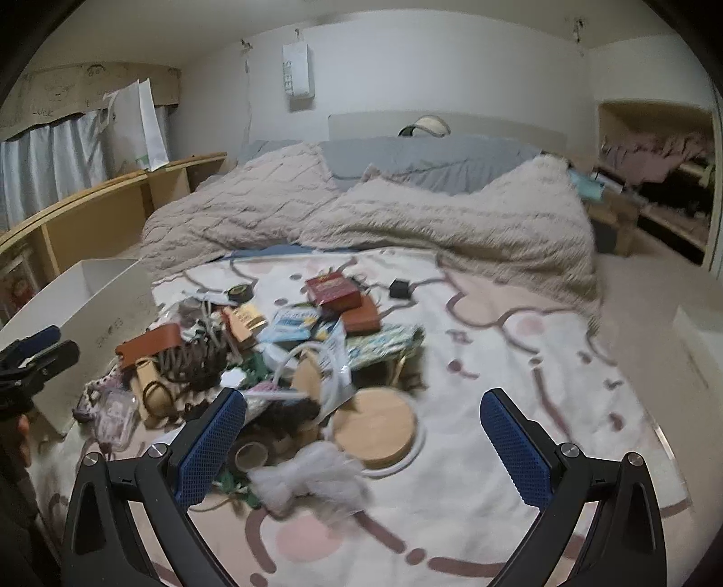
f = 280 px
Would you say the bedspread @ (520, 361) or the point at (246, 171) is farther from the camera?
Answer:
point at (246, 171)
Is the point at (381, 484) farther from the camera than the point at (433, 169), or is it the other way around?
Answer:
point at (433, 169)
Please report the distance between the lens and the point at (260, 356). [inches] Just the number.
Answer:
10.6
Checking: how far is the point at (459, 94) from my camera right now (inches)? Just the number.
Answer:
35.3
If I'm looking through this camera, how far away is the point at (584, 444) (inches)? Just the number.
Answer:
6.6
Measure the bedspread @ (520, 361) to the point at (260, 356), straight line. [inches] Just the number.
Answer:
10.9
Looking at this photo, what's the depth of the point at (231, 120) (inches)? Just the number.
Answer:
41.0
How long would a straight line from the point at (231, 120) to the point at (381, 484) be (inches)? Just the number.
Answer:
60.8
